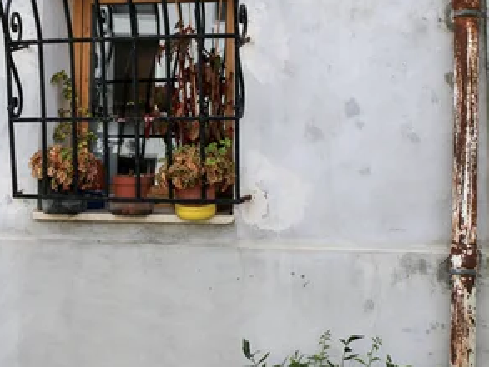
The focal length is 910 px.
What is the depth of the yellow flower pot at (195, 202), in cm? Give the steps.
Opposite edges: (174, 204), (216, 204)
True span ≈ 19.7 cm
Span in pixels = 216 - 174 = 42 px
Depth = focal length × true span / span in pixels = 910 × 19.7 / 42 = 426.8 cm
